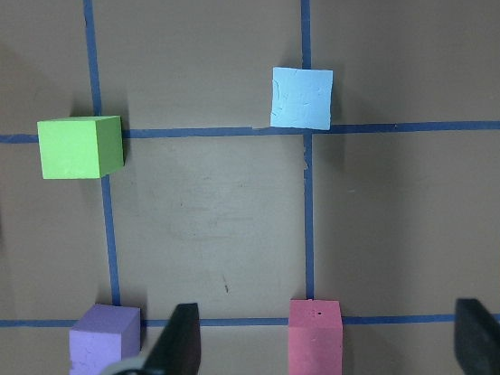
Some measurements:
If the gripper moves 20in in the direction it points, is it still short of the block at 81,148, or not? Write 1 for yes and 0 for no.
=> 0
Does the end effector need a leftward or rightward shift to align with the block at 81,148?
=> Left
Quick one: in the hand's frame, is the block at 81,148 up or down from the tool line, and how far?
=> Up: 1.5in
